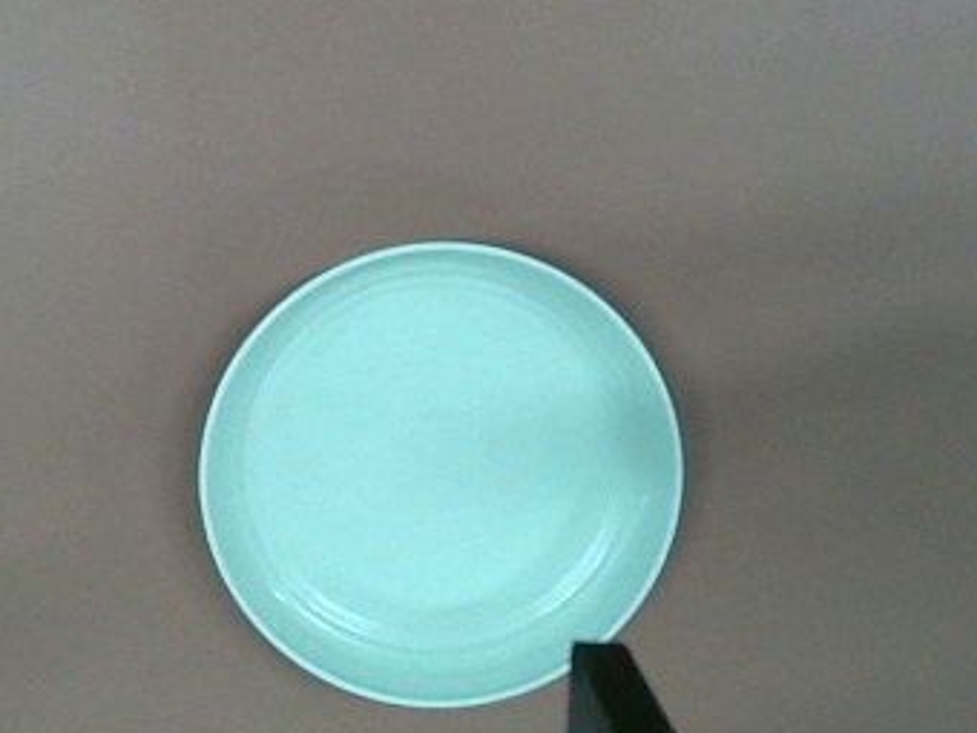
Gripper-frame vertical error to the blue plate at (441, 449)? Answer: Down by 2.2 in.
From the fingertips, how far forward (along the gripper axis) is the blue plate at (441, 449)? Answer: Approximately 12.0 in.
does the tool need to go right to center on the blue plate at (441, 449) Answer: yes
